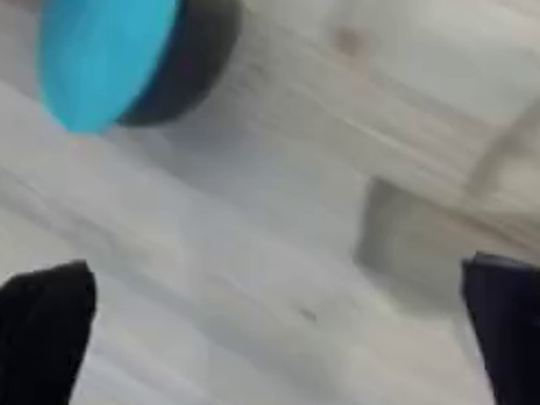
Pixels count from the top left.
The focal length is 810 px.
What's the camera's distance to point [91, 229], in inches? 17.2 inches
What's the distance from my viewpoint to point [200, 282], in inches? 16.3 inches
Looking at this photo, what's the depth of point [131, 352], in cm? 43.9 centimetres
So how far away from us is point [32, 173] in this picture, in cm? 44.9 centimetres
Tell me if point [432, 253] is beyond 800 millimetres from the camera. no
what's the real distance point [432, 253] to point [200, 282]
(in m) 0.122 metres
